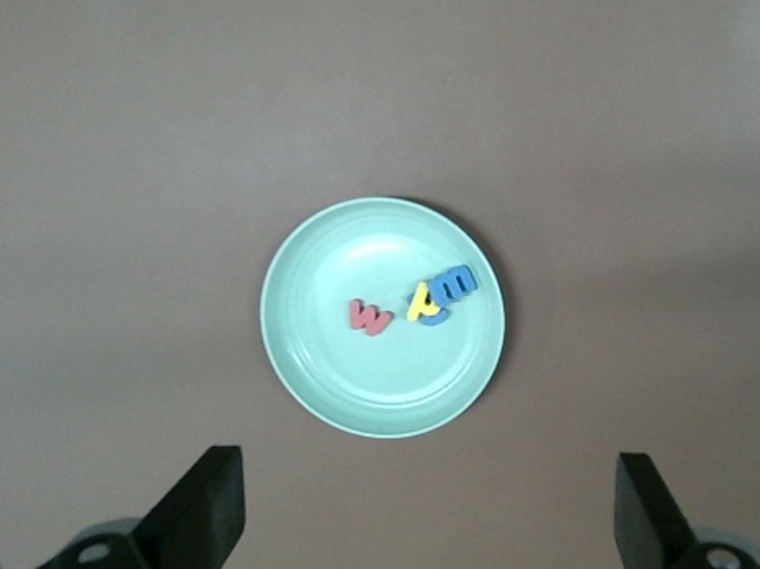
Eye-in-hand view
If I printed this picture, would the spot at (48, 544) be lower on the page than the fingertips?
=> yes
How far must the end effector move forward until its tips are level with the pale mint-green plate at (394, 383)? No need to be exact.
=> 37 cm
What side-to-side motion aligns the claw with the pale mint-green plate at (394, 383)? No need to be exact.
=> 6 cm left
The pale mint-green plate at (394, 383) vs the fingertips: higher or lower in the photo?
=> higher
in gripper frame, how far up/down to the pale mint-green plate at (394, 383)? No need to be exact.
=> 9 cm down
